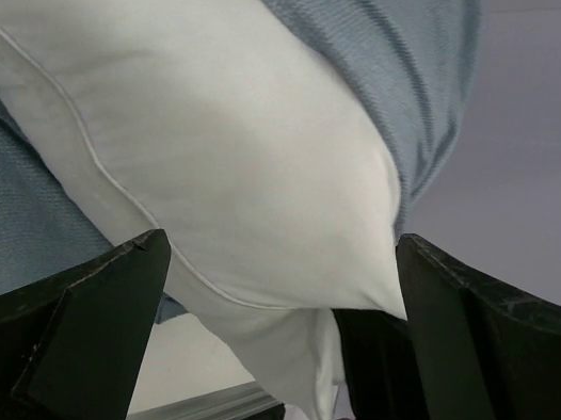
**Question:** From the tips of the fingers, how far forward along the approach axis is the pillow at (228, 134)? I need it in centimeters. A rough figure will do.
**Answer:** 5

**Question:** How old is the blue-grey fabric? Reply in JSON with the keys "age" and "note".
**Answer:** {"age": null, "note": "The photo can't show how old the fabric is."}

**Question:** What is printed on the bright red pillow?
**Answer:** The pillow isn't red but white, and no print can be seen on it.

**Question:** gripper has to go right for the pillow at (228, 134)?
**Answer:** no

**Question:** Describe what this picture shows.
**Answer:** A close view of a white pillow-like item with a piped seam, with blue-grey knitted fabric on either side of it and dark gripper fingers at the lower left and right.

